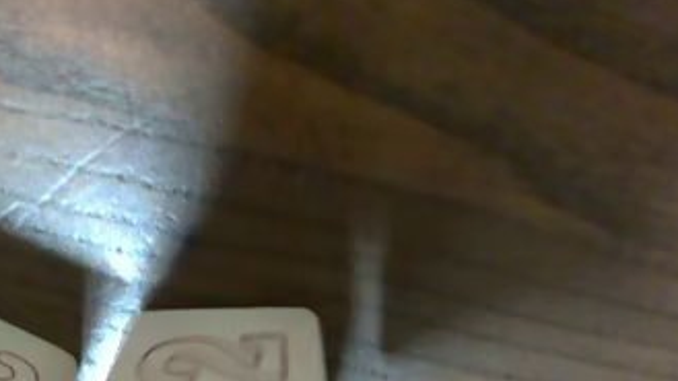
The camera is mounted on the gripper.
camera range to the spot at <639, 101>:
10.4 centimetres
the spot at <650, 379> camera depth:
11.5 centimetres
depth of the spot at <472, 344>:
11.2 centimetres
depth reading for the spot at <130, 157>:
10.0 centimetres
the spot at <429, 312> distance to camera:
11.0 centimetres
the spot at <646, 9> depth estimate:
10.1 centimetres
